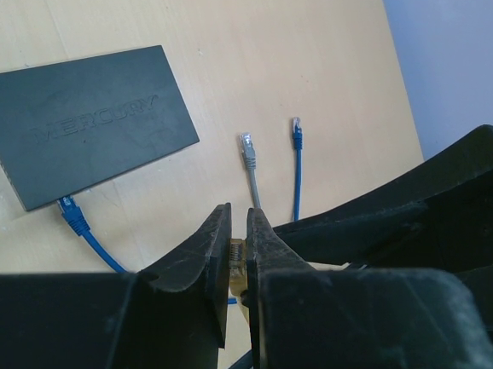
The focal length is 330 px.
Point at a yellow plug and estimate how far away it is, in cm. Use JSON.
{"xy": [234, 252], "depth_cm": 12.6}
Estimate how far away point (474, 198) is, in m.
0.138
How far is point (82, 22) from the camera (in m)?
0.297
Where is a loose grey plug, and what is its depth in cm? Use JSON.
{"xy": [248, 146], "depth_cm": 38.8}
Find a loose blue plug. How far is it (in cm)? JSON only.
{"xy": [297, 129], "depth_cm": 44.5}
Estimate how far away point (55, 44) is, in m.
0.281
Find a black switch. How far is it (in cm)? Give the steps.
Location: (88, 124)
Edge pixels: (61, 63), (109, 179)
Size in pixels = sqrt((109 - 61)**2 + (179 - 63)**2) = 126 px
Physical size ~ 9.8 cm
Distance from the camera = focal length * physical size / size in pixels = 330 * 9.8 / 126 = 25.7 cm
